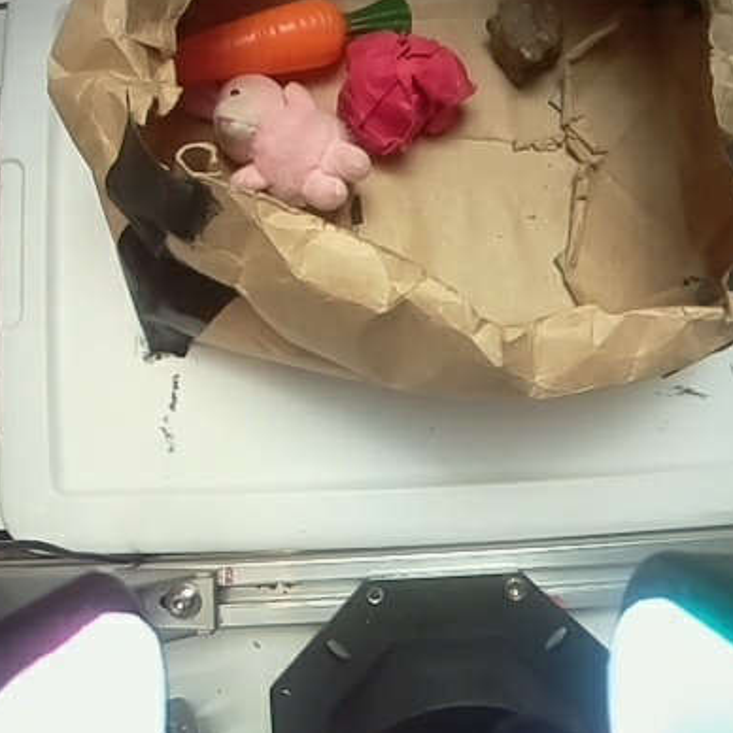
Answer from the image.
In this image, is the rock narrower than 20 mm?
Answer: no
Let me know the depth of the rock. Report lengths in mm.
Answer: ~277 mm
